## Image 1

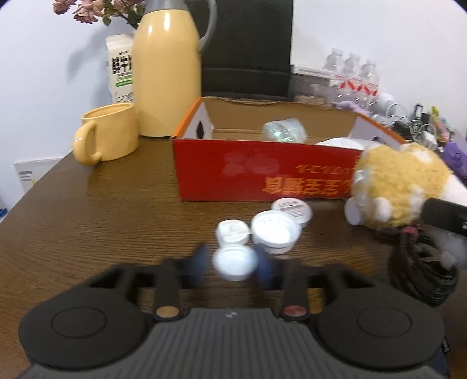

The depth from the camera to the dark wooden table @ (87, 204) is 218 mm.
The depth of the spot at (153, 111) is 358 mm.
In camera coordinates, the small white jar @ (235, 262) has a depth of 130 mm.
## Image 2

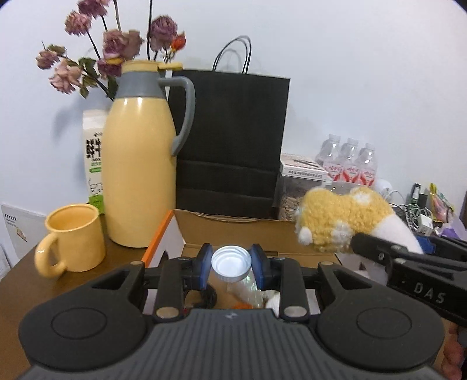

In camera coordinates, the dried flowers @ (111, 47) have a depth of 278 mm.
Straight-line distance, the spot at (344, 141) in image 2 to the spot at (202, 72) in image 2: 421 mm.
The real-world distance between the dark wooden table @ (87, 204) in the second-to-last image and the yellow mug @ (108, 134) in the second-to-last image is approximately 127 mm.
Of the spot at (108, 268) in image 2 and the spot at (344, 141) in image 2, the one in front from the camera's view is the spot at (108, 268) in image 2.
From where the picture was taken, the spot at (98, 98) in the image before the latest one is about 573 mm away.
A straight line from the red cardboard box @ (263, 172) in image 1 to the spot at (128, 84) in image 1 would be 413 mm long.
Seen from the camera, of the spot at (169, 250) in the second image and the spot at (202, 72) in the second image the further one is the spot at (202, 72) in the second image.
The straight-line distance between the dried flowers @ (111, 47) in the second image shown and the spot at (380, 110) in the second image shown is 708 mm.
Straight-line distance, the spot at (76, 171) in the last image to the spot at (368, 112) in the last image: 930 mm.
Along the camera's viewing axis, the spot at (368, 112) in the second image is 518 mm out.
